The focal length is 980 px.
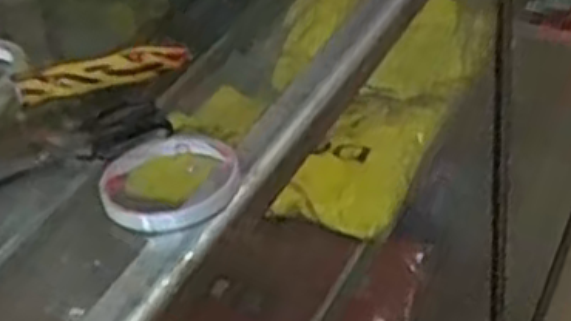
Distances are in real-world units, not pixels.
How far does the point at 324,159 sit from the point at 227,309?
213mm

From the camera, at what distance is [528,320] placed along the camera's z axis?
2.09m

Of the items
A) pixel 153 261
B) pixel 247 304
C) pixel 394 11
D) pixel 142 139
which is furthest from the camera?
pixel 247 304

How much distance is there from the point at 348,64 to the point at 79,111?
0.632 feet

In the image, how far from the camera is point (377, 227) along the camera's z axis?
882mm

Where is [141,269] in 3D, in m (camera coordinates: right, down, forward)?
(-0.078, 0.059, 0.539)

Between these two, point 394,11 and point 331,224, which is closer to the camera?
point 394,11

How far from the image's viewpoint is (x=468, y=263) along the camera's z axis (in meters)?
1.24

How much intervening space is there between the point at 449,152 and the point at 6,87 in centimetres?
55.9

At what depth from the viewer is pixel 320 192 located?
878mm

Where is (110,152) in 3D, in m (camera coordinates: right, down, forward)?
(-0.112, -0.005, 0.636)

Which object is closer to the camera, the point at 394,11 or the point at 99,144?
the point at 99,144

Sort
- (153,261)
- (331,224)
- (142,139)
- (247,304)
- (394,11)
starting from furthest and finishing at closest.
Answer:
1. (247,304)
2. (331,224)
3. (394,11)
4. (142,139)
5. (153,261)

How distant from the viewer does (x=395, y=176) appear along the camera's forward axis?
0.89 m

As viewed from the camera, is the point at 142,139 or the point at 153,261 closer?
the point at 153,261

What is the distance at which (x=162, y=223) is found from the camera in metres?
0.56

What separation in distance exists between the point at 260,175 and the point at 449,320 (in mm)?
765

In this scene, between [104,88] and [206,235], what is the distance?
0.17 m

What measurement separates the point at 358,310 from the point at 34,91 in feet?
1.64

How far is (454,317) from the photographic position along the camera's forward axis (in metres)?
1.29

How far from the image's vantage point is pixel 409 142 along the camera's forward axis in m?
0.93

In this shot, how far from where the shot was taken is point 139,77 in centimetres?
68.8

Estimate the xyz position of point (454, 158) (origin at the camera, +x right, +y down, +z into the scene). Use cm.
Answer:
(19.0, -0.3, 109.3)
